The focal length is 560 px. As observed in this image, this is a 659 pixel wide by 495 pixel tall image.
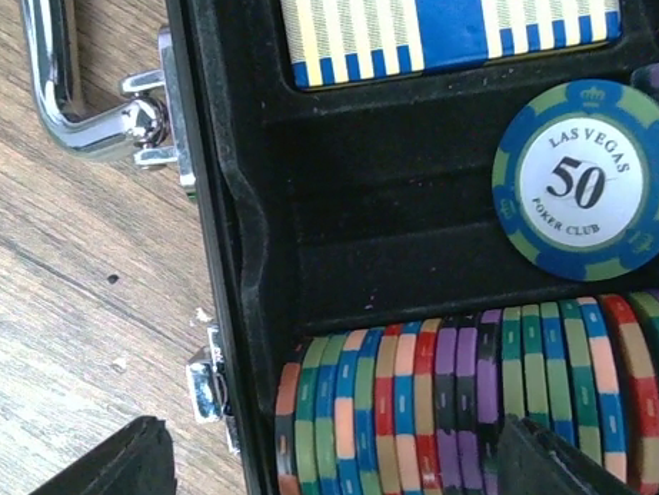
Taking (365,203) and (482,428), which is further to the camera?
(365,203)

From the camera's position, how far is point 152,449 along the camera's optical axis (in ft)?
0.285

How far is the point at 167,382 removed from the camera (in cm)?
14.1

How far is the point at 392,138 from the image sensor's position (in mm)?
122

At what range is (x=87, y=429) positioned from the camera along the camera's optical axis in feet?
0.466

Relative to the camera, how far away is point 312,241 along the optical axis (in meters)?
0.131

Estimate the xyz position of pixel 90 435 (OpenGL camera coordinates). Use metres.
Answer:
(-0.061, -0.048, -0.142)

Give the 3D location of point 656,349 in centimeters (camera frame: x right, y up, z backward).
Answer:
(6.0, -1.9, -10.1)

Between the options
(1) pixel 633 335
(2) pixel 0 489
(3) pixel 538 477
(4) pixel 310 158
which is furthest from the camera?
(2) pixel 0 489

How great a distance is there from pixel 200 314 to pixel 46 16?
0.254ft

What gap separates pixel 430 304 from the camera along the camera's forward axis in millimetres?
116

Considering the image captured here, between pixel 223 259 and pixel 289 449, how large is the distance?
0.036 metres

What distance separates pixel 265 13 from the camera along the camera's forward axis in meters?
0.110

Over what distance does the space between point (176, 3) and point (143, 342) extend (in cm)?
8.1

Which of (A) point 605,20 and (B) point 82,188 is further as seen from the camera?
(B) point 82,188

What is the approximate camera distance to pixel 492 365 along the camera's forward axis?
0.098 m

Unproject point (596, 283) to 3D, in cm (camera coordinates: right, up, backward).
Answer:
(5.5, -0.7, -11.4)

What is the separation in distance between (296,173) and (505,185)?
4.6 cm

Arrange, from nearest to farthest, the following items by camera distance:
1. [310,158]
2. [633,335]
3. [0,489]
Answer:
[633,335] < [310,158] < [0,489]

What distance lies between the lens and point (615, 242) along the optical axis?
0.349 feet

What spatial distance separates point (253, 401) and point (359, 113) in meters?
0.060

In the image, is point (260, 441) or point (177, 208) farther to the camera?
point (177, 208)
